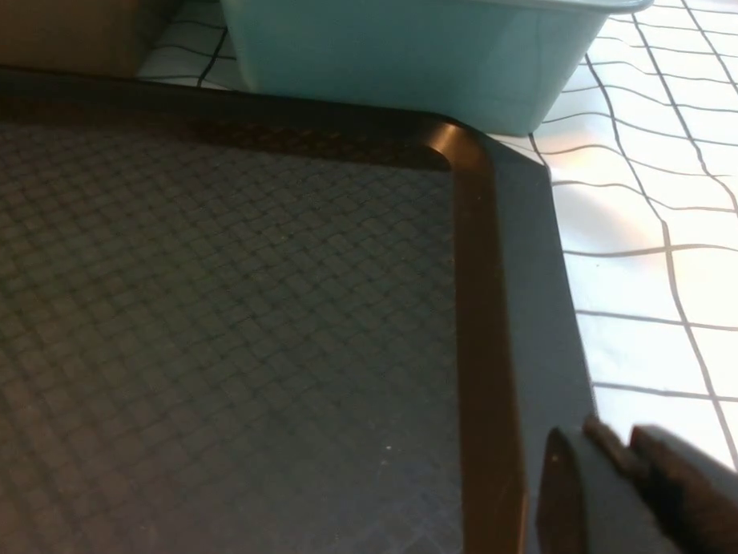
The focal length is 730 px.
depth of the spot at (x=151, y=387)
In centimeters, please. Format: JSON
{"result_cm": 26.0}
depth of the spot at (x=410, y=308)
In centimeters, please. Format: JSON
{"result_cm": 30.0}
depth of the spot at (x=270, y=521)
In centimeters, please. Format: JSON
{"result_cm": 22.5}
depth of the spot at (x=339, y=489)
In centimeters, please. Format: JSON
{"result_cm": 23.5}
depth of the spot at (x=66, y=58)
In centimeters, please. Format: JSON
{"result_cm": 40.0}
